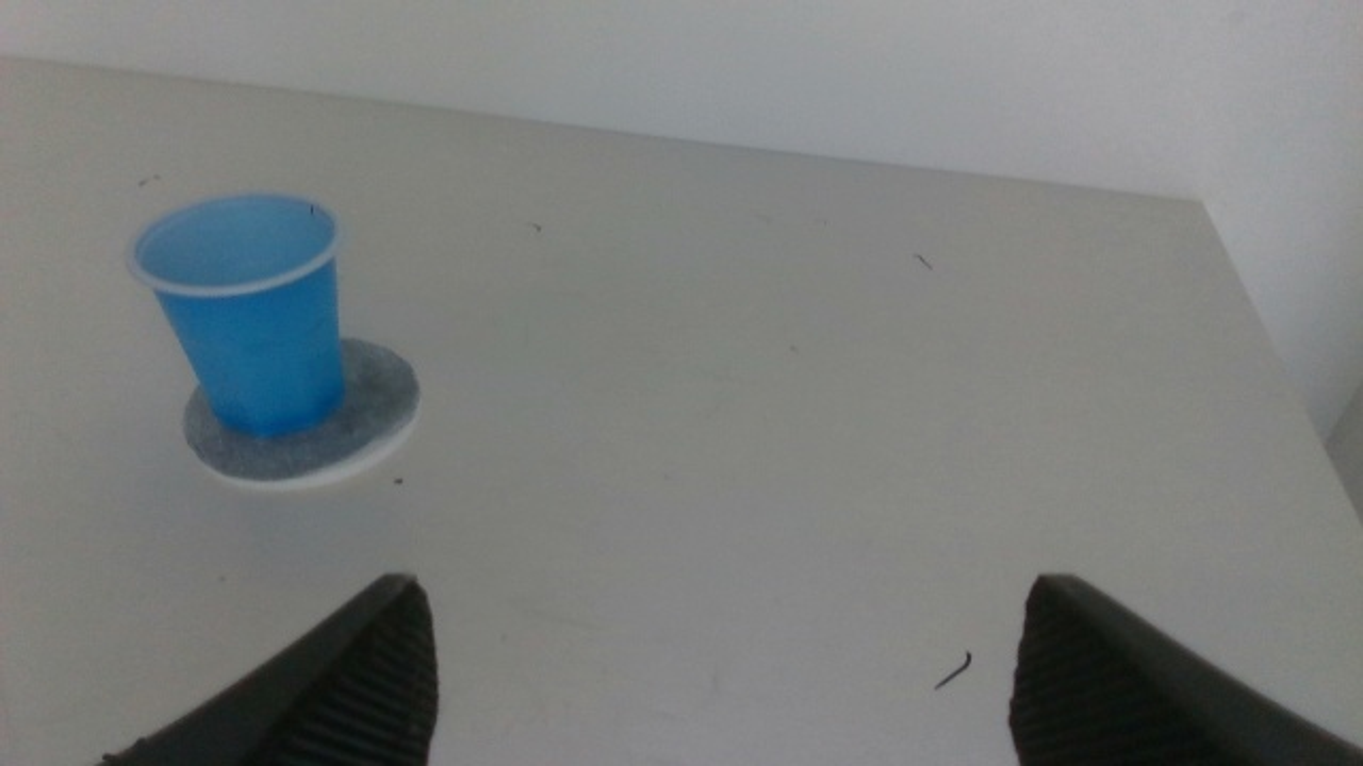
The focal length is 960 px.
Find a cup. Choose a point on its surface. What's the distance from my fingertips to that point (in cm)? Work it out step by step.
Where the fingertips would meet: pixel (735, 637), depth: about 11.9 cm
Cup: pixel (235, 258), depth: about 37.9 cm
Forward = object depth - fingertip depth = 37.9 - 11.9 = 26.0 cm
Right of the fingertips: about -18.1 cm
Down from the fingertips: about -8.0 cm
Straight-line distance = sqrt(forward^2 + right^2 + down^2) = sqrt(26.0^2 + (-18.1)^2 + (-8.0)^2) = 32.7 cm
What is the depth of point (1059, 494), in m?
0.393
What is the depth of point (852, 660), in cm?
32.6
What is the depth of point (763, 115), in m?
0.614
